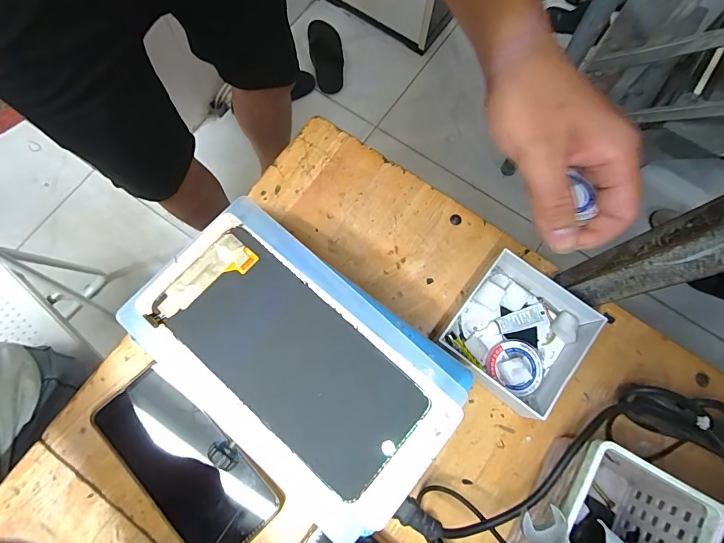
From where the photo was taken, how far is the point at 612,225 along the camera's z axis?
0.239m

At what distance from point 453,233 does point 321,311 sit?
20.5cm

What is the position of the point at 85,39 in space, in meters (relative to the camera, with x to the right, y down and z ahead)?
(-0.295, -0.248, 0.429)

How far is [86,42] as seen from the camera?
1.421ft

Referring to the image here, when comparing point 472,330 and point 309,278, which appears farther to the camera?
point 472,330

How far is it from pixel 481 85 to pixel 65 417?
51.25 inches

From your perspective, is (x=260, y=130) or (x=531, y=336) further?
(x=260, y=130)

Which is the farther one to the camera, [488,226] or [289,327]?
[488,226]

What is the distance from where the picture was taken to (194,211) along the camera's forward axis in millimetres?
830

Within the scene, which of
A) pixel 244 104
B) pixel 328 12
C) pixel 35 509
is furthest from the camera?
pixel 328 12

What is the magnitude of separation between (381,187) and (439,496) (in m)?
0.285

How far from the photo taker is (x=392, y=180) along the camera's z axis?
16.17 inches

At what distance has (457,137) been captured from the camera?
126.9 cm

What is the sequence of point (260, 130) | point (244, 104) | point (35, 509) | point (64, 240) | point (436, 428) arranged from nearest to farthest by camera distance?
point (436, 428) → point (35, 509) → point (244, 104) → point (260, 130) → point (64, 240)

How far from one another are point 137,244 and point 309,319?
42.13 inches

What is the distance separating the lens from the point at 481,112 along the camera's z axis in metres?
1.241

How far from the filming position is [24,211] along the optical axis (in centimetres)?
112.1

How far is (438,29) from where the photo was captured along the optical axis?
1.243 meters

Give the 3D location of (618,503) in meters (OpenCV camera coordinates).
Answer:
(0.207, 0.186, 0.323)

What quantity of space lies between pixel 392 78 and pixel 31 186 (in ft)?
3.624

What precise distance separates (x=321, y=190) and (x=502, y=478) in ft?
1.016

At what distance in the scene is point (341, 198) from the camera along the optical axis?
0.404 metres

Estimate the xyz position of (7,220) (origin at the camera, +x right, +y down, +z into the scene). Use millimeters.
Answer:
(-973, -141, 1102)
